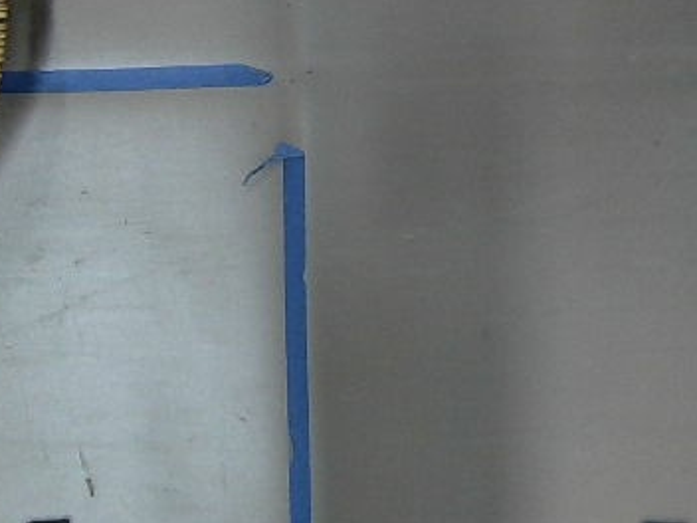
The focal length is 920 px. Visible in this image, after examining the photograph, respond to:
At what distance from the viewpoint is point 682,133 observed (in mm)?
410

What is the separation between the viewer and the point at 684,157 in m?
0.41

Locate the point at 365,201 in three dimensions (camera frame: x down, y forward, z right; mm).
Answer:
(-27, 406, 7)

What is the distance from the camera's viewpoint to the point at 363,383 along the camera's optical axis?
421mm

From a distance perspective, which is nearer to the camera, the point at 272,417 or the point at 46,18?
the point at 46,18

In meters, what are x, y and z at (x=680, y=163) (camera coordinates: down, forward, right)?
(-0.043, 0.412, 0.143)

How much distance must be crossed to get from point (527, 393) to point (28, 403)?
22.9 cm

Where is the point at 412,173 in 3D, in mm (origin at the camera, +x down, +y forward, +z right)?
(-39, 405, 28)

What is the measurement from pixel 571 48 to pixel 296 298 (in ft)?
0.53

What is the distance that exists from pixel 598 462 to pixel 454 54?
198 mm

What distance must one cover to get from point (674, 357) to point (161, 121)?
0.829ft

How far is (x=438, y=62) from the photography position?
39.7 cm

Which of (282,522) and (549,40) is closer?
(549,40)

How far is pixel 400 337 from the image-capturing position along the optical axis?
0.42 m

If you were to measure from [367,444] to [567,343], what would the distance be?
0.10m

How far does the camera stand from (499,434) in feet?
1.41

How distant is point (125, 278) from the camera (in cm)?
40.5

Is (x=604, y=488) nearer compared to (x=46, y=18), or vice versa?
(x=46, y=18)

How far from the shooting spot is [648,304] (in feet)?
1.39

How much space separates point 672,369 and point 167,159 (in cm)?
24.6

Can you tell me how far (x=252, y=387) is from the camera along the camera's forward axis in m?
0.42
